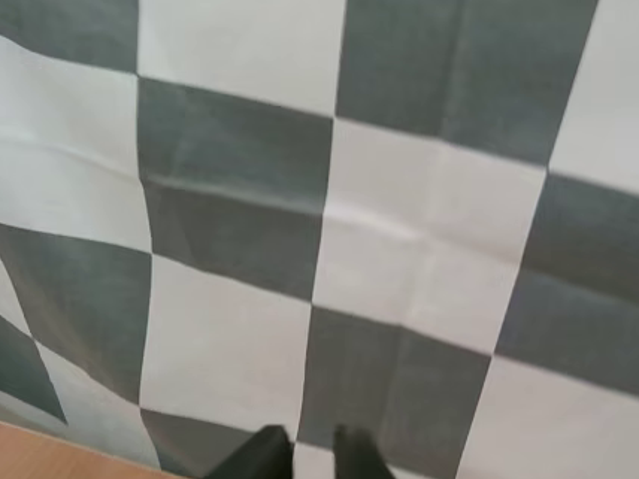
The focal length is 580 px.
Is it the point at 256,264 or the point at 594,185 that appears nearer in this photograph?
the point at 594,185

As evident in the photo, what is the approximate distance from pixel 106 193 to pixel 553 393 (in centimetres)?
40.8

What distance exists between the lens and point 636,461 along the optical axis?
422mm

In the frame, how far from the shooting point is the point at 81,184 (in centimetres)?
52.4

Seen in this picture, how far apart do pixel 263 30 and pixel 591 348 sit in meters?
0.331

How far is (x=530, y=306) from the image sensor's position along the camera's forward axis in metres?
0.419

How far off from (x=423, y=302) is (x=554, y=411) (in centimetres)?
13.8

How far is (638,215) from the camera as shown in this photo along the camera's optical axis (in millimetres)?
361

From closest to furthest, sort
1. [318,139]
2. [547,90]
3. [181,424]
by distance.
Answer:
[547,90] < [318,139] < [181,424]

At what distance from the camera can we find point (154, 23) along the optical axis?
448 millimetres

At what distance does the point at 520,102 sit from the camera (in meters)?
0.371

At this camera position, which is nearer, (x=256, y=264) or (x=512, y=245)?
(x=512, y=245)

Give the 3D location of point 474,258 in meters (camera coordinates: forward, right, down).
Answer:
(0.427, 0.116, 0.015)

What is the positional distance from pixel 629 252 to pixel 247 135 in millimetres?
290

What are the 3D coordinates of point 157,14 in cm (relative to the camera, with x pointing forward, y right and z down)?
(44.6, -11.5, -16.2)

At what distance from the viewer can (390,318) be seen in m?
0.473

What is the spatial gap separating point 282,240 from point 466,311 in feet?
0.521

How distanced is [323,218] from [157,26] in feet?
0.604

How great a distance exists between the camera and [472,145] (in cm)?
39.5

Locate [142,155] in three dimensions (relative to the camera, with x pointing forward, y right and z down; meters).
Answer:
(0.494, -0.142, -0.067)

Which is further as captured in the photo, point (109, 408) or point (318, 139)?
point (109, 408)

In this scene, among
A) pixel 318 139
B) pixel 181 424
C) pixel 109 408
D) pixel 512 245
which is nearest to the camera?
pixel 512 245

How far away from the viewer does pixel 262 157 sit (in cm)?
46.1
